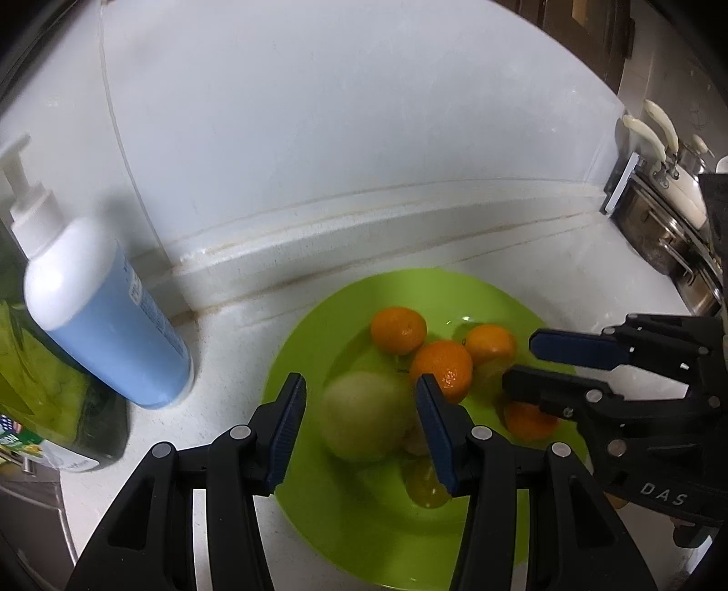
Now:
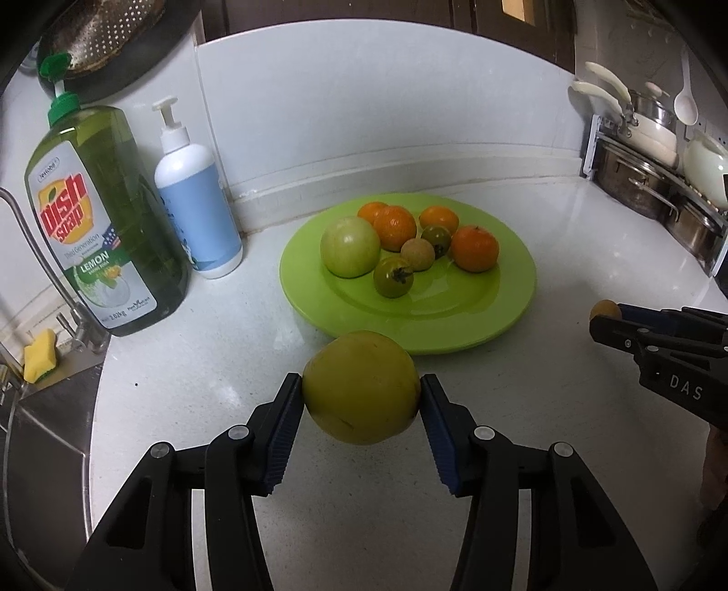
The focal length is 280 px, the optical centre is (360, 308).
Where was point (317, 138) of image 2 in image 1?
[306, 166]
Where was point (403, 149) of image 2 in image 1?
[431, 186]
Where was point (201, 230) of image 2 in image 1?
[124, 377]
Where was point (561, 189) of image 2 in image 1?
[588, 239]
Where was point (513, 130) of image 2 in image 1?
[555, 164]
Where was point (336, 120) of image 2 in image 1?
[341, 137]
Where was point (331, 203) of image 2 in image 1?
[320, 267]
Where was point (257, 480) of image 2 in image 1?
on the gripper
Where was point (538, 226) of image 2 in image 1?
[579, 317]
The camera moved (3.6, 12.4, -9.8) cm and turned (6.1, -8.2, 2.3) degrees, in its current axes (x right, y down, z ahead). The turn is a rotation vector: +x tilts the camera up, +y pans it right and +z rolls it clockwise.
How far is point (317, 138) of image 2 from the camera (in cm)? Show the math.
Same point in image 1: (306, 166)
Lens distortion: too large to triangulate
Estimated depth ≈ 28.4 cm
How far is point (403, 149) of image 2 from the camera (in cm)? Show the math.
Same point in image 1: (431, 186)
Lens distortion: too large to triangulate
Estimated depth ≈ 33.0 cm
